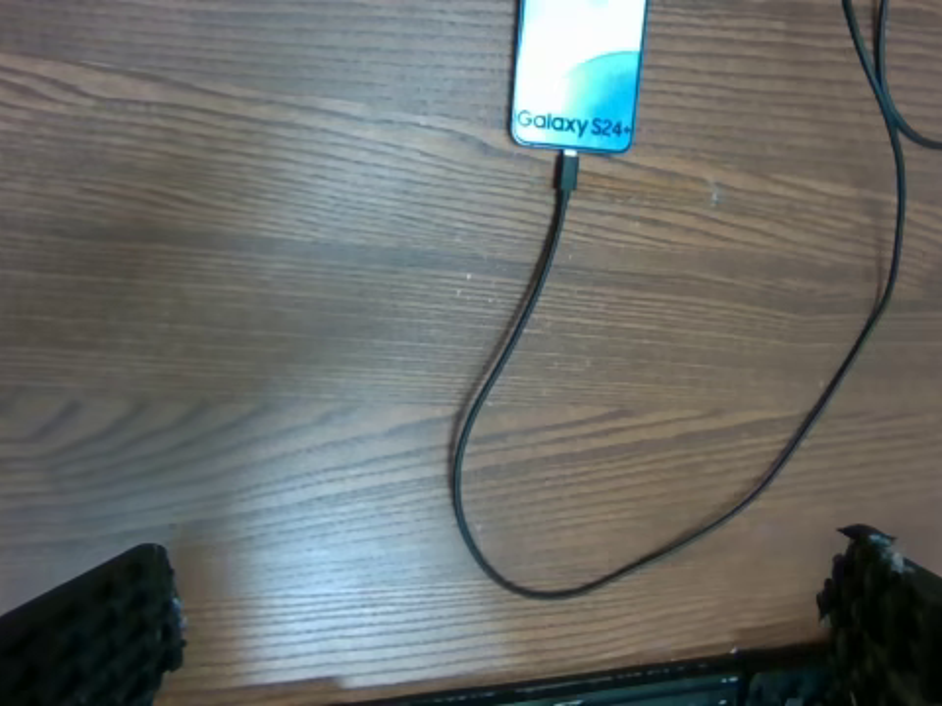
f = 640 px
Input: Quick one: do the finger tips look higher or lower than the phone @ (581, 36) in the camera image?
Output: lower
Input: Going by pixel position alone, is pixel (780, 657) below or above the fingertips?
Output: below
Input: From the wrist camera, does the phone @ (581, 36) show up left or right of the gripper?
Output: right
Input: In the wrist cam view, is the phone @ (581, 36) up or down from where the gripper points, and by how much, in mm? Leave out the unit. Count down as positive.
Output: -76
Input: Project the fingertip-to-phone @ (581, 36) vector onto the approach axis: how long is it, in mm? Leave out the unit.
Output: 322
